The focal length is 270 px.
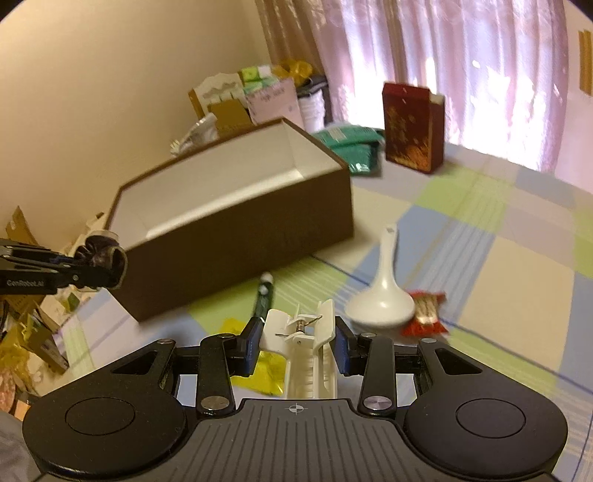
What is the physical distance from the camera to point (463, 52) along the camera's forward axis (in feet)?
2.892

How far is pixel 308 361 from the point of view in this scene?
5.11 inches

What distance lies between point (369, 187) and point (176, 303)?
1.209 feet

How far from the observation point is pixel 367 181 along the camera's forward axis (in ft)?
1.594

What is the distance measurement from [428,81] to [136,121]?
167.0 centimetres

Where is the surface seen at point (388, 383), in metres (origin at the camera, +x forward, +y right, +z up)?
(0.065, 0.025, -0.034)

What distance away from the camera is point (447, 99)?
1.104 m

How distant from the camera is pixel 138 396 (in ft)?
0.175

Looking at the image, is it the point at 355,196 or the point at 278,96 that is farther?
the point at 278,96

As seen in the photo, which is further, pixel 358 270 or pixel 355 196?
pixel 355 196

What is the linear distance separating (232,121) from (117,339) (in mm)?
1121

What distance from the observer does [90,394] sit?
0.049 m

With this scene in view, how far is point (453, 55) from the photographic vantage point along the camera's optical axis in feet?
3.033

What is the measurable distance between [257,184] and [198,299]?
27.7cm

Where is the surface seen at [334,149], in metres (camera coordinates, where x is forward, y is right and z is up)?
(0.545, 0.080, 0.224)

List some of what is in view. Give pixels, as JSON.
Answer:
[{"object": "white clip", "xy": [302, 334]}]

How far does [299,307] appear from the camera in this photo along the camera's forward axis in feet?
1.068

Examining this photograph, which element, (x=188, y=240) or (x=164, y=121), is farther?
(x=164, y=121)
